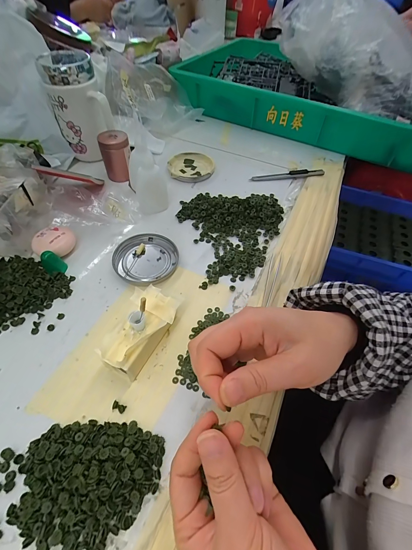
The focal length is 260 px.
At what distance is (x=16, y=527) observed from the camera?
18.2 cm

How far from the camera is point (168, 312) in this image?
25.0cm

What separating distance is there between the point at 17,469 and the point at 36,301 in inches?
5.98

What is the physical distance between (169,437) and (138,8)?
112.2 cm

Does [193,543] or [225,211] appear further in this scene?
[225,211]

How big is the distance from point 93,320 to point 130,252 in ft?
0.327

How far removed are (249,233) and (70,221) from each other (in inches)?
9.36

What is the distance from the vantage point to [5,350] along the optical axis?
0.257 metres

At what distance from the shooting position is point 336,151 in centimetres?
51.3

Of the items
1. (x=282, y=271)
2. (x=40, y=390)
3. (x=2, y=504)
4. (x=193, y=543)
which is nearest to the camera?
(x=193, y=543)

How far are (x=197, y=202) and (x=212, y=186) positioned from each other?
53 mm

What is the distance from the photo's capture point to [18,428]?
217 mm

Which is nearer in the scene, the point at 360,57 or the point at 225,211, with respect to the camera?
the point at 225,211

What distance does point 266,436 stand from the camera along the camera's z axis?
22.8 centimetres

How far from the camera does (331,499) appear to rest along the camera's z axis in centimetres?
28.0

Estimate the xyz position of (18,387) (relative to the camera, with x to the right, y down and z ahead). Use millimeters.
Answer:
(-171, 102, 238)

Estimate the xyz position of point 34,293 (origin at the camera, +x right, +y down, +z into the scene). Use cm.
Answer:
(-18.8, 2.1, 28.5)

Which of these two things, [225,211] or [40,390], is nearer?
[40,390]

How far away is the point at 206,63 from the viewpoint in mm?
622

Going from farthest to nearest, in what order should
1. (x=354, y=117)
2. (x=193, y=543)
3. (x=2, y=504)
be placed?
1. (x=354, y=117)
2. (x=2, y=504)
3. (x=193, y=543)

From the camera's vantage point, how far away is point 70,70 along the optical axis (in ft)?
1.211

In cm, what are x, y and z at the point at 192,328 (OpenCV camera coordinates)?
(-1.5, 5.7, 27.8)

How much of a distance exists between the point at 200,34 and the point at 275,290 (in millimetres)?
902
